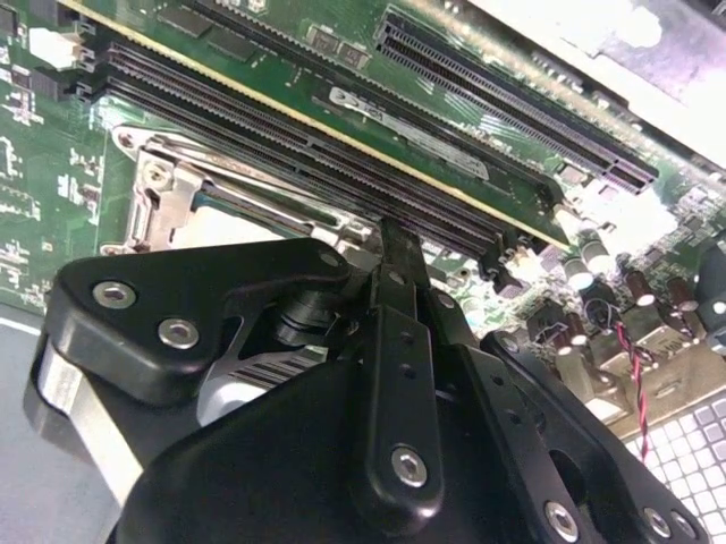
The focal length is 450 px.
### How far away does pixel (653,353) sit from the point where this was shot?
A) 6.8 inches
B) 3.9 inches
A

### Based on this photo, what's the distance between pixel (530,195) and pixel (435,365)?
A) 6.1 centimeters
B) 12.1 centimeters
A

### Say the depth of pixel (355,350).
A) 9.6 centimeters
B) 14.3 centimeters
A

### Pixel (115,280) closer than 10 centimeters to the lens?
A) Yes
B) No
A

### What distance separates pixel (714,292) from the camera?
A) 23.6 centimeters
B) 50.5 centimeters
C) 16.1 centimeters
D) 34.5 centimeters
C

